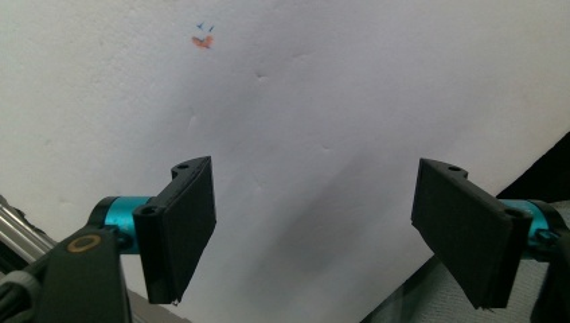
depth of the surface at (x=223, y=30)
Use cm.
Answer: 12.5 centimetres
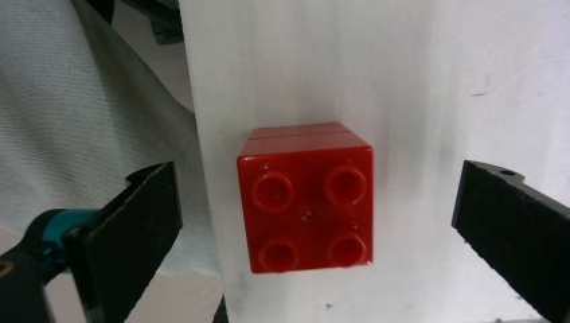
depth of the surface at (x=323, y=54)
Use cm.
Answer: 9.5 centimetres
